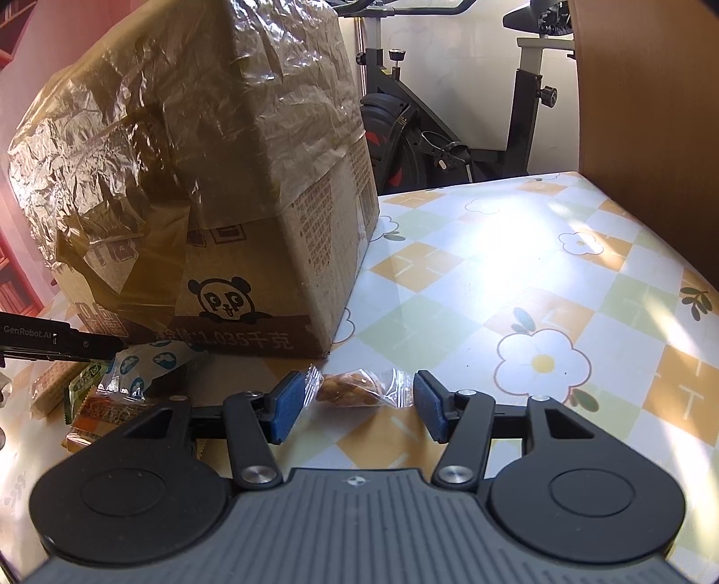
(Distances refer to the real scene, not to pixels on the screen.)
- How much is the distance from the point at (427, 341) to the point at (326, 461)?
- 9.0 centimeters.
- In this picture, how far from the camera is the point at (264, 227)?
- 14.8 centimeters.
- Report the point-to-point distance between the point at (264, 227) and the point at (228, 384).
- 10.7 centimeters.
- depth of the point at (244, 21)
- 10.0 centimeters.
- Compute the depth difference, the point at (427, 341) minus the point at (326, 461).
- 4.9 centimeters.
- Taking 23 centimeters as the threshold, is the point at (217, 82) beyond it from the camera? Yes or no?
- No.
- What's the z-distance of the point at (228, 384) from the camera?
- 19.7 centimeters.
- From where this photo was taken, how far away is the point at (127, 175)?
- 13.9 centimeters.
